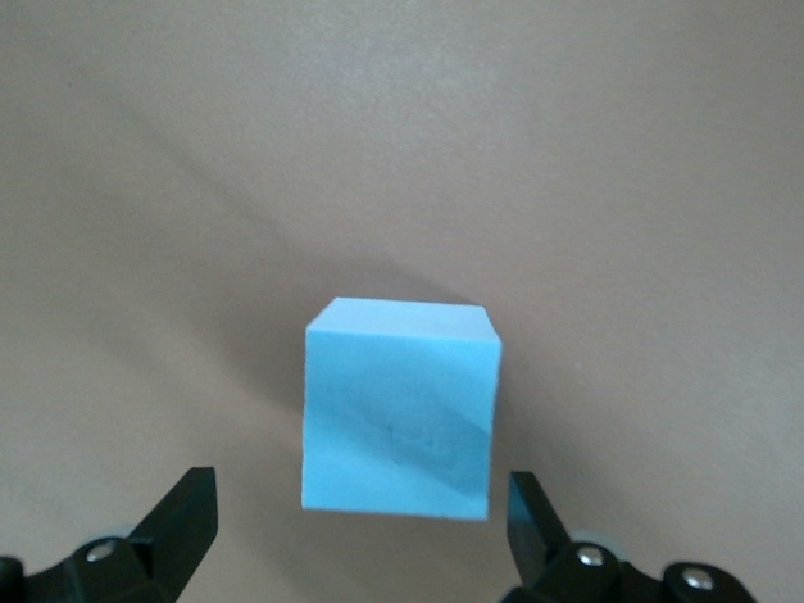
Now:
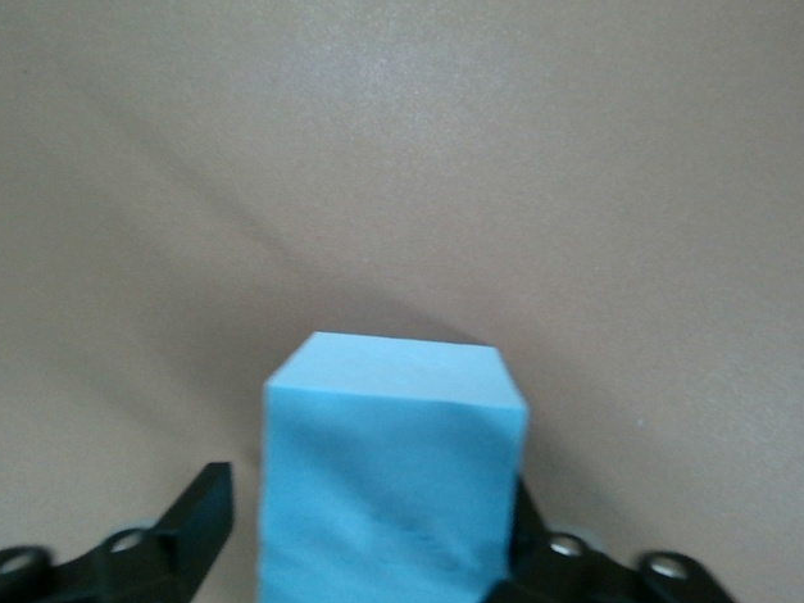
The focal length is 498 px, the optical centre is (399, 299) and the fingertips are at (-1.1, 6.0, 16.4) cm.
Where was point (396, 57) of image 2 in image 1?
[372, 68]
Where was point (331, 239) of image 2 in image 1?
[322, 218]
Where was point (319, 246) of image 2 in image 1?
[312, 225]
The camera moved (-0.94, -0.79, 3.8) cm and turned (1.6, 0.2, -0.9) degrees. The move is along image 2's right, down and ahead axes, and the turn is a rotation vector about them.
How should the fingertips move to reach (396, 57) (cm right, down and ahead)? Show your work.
In image 1: (372, 68)
Lens distortion: small
Corrected for the turn = (372, 68) rotated by (-1.6, -0.2, 0.9) degrees = (374, 84)
Disparity in y = 84 - 57 = 27 px
Pixels from centre = 84 - 299 = -215 px
Depth = (focal length * move down - pixels from centre * move ahead) / disparity = (498 * (-0.79) - (-215) * 3.8) / 27 = (-393.42 - (-817)) / 27 = 423.58 / 27 = 15.7 cm
Right of the camera = (x - centre x) * depth / focal length = (396 - 399) * 15.7 / 498 = -0.1 cm
Down from the camera = (y - centre y) * depth / focal length = (57 - 299) * 15.7 / 498 = -7.6 cm
From the fingertips = (right, down, depth) - fingertips = (-0.1, -7.6, 15.7) - (-1.1, 6.0, 16.4) = (1.0, -13.6, -0.7) cm
Between the fingers? no
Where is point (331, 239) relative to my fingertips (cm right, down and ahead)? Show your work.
In image 1: (322, 218)
Lens distortion: small
Corrected for the turn = (322, 218) rotated by (-1.6, -0.2, 0.9) degrees = (322, 231)
Disparity in x = 322 - 331 = -9 px, too small to triangulate
Estimated depth ~ 16.6 cm
Right of the camera = (x - centre x) * depth / focal length = (331 - 399) * 16.6 / 498 = -2.3 cm
Down from the camera = (y - centre y) * depth / focal length = (239 - 299) * 16.6 / 498 = -2.0 cm
From the fingertips = (right, down, depth) - fingertips = (-2.3, -2.0, 16.6) - (-1.1, 6.0, 16.4) = (-1.2, -8.0, 0.2) cm
Between the fingers? no
